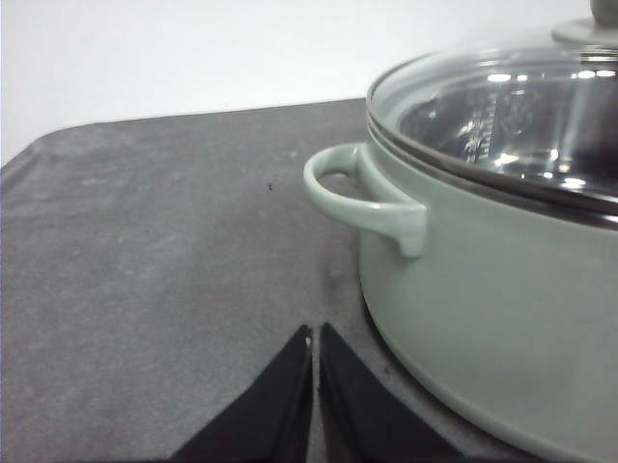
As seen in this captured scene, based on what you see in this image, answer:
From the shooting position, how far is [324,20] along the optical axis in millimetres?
651

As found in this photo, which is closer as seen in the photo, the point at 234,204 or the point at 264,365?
the point at 264,365

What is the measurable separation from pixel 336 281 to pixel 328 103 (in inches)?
17.93

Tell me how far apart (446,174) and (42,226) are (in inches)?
16.83

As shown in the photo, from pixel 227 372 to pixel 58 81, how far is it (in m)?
0.600

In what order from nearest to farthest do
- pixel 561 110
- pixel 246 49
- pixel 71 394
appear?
pixel 71 394 → pixel 561 110 → pixel 246 49

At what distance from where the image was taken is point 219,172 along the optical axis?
1.708ft

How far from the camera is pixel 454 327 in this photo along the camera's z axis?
0.186m

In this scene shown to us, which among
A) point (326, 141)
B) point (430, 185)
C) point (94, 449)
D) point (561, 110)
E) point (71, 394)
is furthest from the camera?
point (326, 141)

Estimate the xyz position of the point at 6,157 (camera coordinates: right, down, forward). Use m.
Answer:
(-0.467, -0.108, 0.651)

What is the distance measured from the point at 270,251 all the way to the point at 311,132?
0.936ft

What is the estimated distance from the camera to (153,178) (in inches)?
20.34

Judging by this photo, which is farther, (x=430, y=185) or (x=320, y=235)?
(x=320, y=235)

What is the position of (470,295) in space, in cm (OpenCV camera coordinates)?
(5.8, 2.5, 17.1)

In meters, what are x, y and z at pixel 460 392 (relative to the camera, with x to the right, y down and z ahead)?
(0.064, 0.075, 0.204)

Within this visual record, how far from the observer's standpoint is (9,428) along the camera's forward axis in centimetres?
24.6

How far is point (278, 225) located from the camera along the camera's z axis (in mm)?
409

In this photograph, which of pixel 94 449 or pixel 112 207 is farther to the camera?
pixel 112 207

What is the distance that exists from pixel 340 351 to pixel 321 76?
647mm

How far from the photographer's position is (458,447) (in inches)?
8.60

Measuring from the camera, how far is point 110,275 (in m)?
0.362

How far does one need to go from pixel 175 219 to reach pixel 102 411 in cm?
21.3

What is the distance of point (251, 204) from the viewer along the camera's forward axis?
1.464ft
